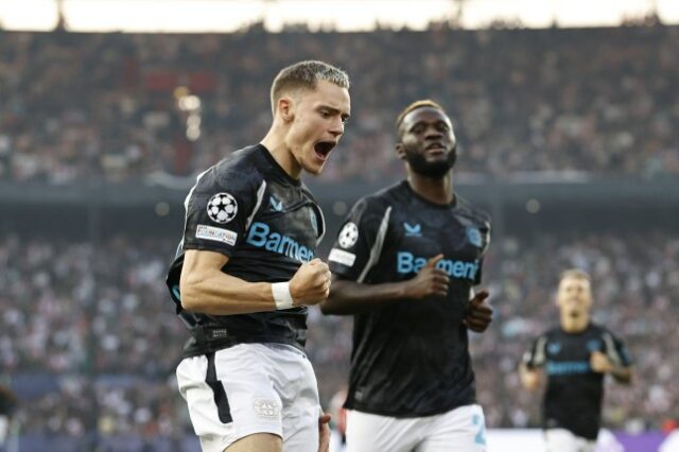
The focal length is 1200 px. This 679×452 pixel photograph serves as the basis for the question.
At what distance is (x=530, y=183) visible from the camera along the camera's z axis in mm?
33250

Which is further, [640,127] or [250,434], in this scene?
[640,127]

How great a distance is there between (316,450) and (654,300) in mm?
26917

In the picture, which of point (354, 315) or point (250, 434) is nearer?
point (250, 434)

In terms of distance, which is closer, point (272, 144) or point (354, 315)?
point (272, 144)

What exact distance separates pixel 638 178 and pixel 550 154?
2.57 meters

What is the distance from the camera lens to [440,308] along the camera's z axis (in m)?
6.62

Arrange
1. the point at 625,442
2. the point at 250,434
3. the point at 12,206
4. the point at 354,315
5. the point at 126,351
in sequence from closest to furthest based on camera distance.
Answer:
the point at 250,434 < the point at 354,315 < the point at 625,442 < the point at 126,351 < the point at 12,206

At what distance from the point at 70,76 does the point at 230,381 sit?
1330 inches

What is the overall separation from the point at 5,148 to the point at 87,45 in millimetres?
5398

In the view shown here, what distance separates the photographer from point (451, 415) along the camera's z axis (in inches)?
255

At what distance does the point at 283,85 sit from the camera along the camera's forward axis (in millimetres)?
5059

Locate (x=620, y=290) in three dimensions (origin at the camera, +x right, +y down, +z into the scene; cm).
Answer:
(725, 166, 3094)

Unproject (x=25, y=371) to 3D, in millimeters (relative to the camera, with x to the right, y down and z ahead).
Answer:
(-7150, 3327, 27328)

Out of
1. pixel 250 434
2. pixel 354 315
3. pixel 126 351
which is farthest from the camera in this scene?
pixel 126 351

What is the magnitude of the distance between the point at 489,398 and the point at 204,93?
1571 cm

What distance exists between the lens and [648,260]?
32844 mm

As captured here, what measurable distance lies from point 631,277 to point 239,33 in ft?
49.6

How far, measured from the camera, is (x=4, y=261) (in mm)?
32750

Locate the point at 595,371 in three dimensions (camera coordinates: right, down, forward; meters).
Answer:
(2.34, 1.33, 10.96)

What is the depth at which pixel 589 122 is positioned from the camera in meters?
35.3

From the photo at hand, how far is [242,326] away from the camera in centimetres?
483

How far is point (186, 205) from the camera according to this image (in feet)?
15.9
